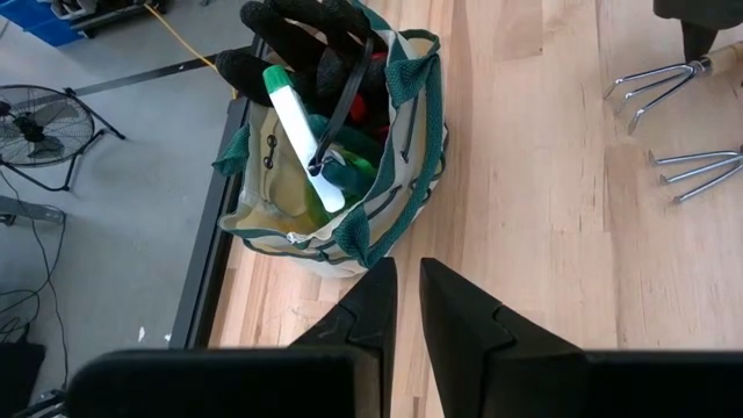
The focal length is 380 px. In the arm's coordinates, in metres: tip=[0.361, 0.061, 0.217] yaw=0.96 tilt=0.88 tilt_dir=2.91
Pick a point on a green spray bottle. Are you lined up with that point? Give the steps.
Green spray bottle: at (304, 132)
Going straight down, the gripper lands at: (506, 349)
Gap right in the image ≈ -0.075 m
Gap up in the image ≈ 0.106 m
Image right, in the arm's axes = (cos(yaw), sin(yaw)) = (cos(0.96), sin(0.96)) = (0.574, 0.819)
Image up, in the arm's axes = (-sin(yaw), cos(yaw)) = (-0.819, 0.574)
Move = gap right × image right + gap up × image up = -0.075 × (0.574, 0.819) + 0.106 × (-0.819, 0.574) = (-0.130, -0.001) m
Goal = tip + move = (0.361, 0.061) + (-0.130, -0.001) = (0.231, 0.060) m
Distance to move = √((-0.130)² + (-0.001)²) = 0.130 m
Lined up (within 0.02 m)? 0.130 ≥ 0.02, so no
